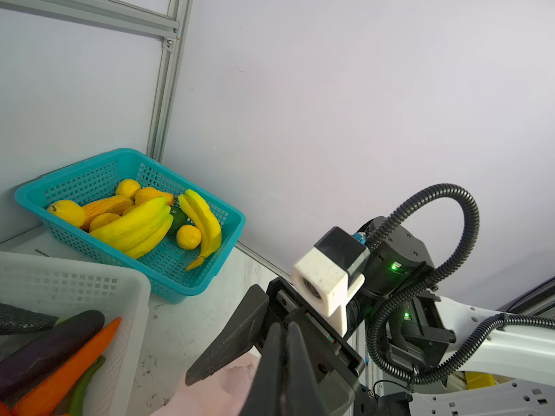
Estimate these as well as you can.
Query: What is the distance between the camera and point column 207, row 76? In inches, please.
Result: 21.9 in
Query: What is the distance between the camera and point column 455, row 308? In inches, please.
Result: 10.3 in
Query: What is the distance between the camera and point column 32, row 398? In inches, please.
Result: 11.6 in
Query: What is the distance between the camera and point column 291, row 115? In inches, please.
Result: 21.1 in
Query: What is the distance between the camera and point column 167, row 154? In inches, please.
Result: 27.2 in
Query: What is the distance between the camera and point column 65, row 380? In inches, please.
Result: 12.6 in
